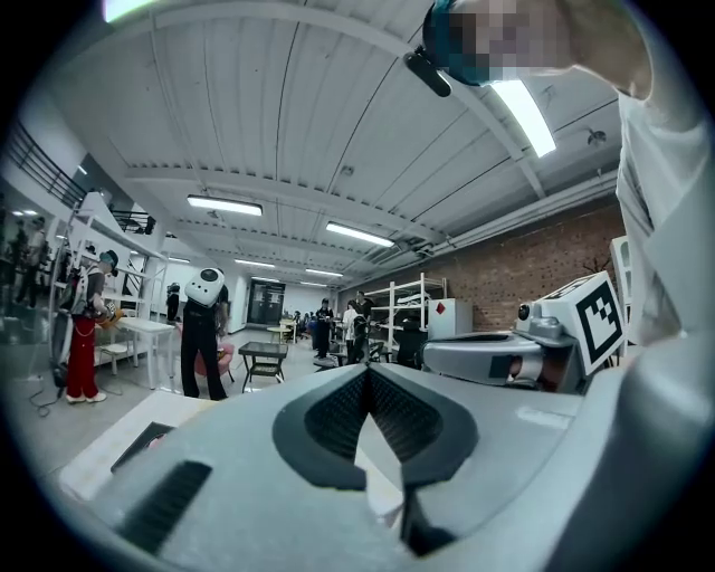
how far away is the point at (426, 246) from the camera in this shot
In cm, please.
322.4 cm
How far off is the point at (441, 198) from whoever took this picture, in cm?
223.7 cm
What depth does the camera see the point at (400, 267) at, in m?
4.582 m
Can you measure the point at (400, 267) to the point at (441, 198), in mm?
2489 mm
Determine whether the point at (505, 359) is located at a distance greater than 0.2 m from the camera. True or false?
false
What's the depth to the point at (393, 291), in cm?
381.8 cm
